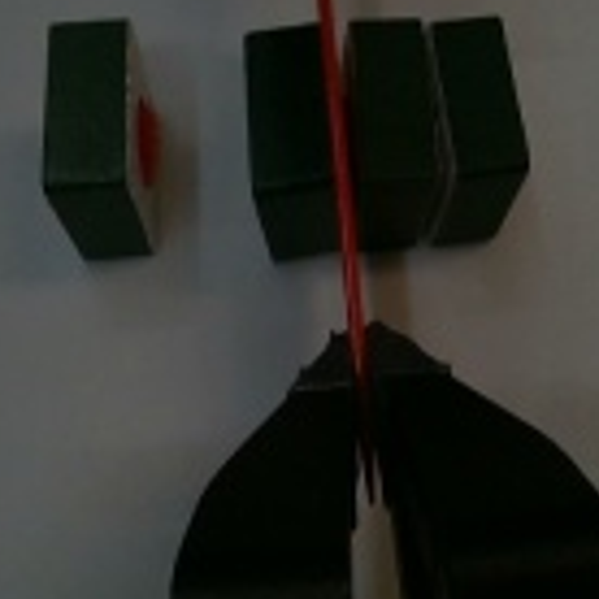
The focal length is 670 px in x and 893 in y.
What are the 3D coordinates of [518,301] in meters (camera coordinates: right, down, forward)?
(0.062, 0.000, 0.185)

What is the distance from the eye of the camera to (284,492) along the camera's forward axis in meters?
0.085

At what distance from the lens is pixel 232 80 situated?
20.1 cm

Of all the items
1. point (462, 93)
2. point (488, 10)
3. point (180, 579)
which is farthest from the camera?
point (488, 10)

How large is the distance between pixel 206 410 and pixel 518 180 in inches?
3.58

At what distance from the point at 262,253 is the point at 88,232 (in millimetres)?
46

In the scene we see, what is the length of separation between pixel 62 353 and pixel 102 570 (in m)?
0.043

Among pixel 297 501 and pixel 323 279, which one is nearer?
pixel 297 501

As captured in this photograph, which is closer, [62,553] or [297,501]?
[297,501]

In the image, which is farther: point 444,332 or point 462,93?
point 444,332

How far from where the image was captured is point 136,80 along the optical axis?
0.174m

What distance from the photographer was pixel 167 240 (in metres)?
0.189

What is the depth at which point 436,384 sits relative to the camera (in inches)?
4.22

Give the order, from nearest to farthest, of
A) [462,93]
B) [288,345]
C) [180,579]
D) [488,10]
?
[180,579] → [462,93] → [288,345] → [488,10]

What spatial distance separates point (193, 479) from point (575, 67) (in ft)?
0.483

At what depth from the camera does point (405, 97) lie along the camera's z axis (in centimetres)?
16.0

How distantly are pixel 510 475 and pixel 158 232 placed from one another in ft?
0.424

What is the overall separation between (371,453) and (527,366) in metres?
0.070

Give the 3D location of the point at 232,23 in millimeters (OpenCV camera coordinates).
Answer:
(-21, -64, 206)

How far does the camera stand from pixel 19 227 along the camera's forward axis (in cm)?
19.0

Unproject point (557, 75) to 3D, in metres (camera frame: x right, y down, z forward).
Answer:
(0.081, -0.053, 0.202)

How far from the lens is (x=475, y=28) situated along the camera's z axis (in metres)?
0.164

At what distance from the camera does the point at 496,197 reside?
6.58 inches
